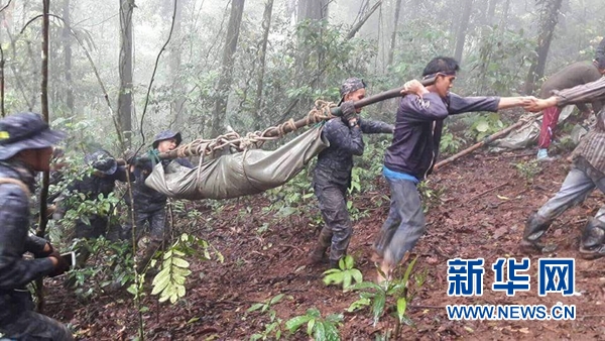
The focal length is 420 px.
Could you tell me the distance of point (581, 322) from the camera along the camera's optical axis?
3041mm

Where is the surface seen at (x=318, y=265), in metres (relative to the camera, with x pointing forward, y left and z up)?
(4.90, -0.18, -1.13)

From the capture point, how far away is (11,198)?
248cm

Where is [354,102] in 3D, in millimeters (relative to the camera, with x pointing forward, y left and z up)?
(4090, -512, 671)

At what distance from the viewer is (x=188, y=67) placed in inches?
379

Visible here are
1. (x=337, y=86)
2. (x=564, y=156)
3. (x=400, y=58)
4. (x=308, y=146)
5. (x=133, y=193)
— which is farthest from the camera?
(x=400, y=58)

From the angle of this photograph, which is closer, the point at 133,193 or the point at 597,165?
the point at 597,165

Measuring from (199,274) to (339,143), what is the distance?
105 inches

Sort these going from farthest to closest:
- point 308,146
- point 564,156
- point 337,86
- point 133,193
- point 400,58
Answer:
point 400,58 → point 337,86 → point 564,156 → point 133,193 → point 308,146

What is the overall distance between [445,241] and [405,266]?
85cm

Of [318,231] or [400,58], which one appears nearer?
[318,231]

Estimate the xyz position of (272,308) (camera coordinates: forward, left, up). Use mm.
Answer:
(4090, 293, -1356)

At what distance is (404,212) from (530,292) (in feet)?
4.02

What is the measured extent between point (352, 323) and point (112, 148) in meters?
9.27

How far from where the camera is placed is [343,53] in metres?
8.24

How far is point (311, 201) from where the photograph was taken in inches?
268

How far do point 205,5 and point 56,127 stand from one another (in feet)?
90.9

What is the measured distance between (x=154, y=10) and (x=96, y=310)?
2079cm

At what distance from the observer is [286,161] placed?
4.25 metres

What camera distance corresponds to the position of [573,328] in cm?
299

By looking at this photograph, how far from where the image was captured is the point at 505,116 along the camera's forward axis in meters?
9.07

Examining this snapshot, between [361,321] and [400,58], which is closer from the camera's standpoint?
[361,321]

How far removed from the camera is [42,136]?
9.14ft
